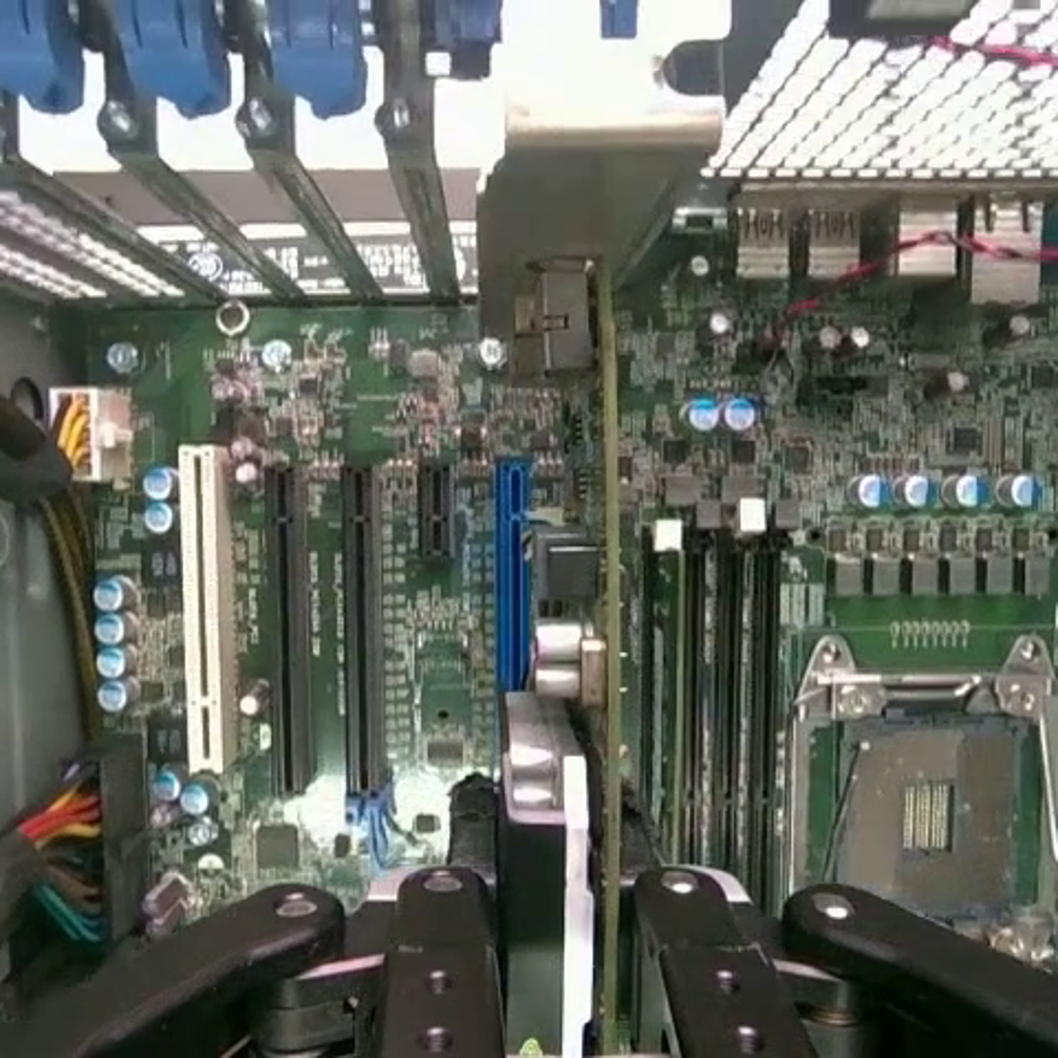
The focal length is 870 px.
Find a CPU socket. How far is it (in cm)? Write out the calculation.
Position in the image: (924, 803)
Opposite edges: (787, 785), (1054, 785)
Size in pixels = 1054 − 787 = 267 px
Actual size ≈ 7.2 cm
Depth = focal length × actual size / size in pixels = 870 × 7.2 / 267 = 23.5 cm
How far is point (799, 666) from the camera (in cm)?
23.9
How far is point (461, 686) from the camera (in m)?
0.239
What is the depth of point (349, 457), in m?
0.236
